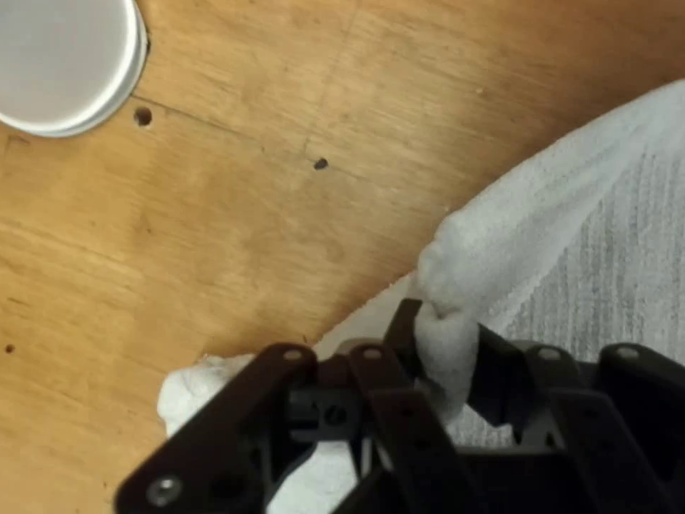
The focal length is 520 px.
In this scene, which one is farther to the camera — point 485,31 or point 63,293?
point 63,293

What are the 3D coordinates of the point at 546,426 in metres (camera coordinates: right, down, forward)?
(0.037, 0.031, 0.097)

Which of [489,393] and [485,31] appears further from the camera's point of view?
[485,31]

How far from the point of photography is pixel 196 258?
248mm

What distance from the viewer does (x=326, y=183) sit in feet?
0.79

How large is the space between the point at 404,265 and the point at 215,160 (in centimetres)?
10.2

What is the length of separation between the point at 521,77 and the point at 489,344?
0.14 m

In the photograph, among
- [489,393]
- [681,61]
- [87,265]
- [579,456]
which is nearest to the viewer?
[579,456]

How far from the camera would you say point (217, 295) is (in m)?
0.25

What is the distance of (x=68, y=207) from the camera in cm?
25.5

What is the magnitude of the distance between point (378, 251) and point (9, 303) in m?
0.18

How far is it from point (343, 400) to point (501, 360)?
0.139ft

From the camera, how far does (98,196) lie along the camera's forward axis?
0.833 feet

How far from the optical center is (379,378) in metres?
0.12

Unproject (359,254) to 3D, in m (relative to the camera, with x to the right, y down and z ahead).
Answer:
(0.008, -0.001, 0.239)

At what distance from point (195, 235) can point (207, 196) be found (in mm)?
19

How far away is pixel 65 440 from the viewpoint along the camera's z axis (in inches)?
9.94

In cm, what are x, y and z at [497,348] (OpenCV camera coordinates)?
(4.0, 2.4, 13.6)

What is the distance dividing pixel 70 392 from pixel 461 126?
22.4 centimetres

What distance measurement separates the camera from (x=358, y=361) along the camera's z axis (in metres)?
0.12

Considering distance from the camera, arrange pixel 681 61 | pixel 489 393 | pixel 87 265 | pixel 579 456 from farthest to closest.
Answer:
pixel 87 265 > pixel 681 61 > pixel 489 393 > pixel 579 456

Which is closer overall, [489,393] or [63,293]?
[489,393]

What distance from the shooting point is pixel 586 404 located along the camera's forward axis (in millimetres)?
100
